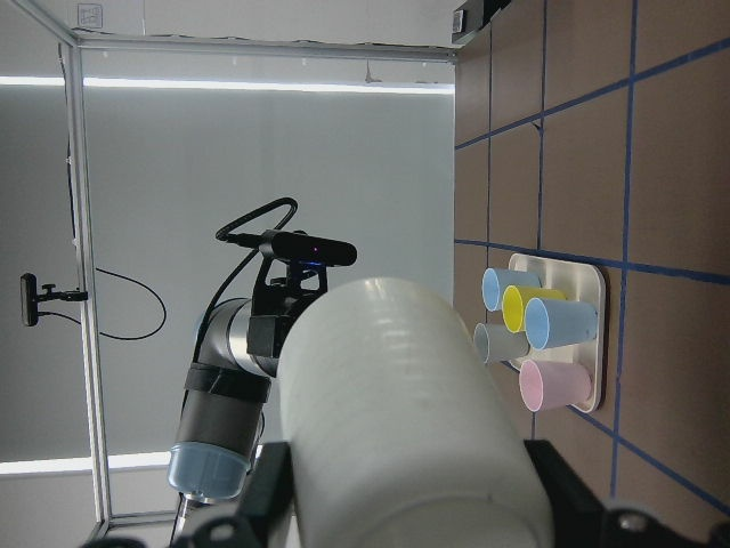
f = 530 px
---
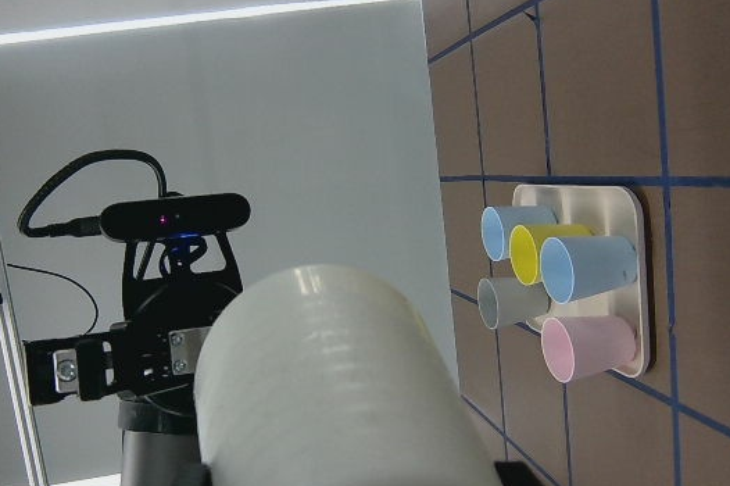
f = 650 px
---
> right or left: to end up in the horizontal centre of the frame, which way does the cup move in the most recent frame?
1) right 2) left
2) left
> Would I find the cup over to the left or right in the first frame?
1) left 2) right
2) right
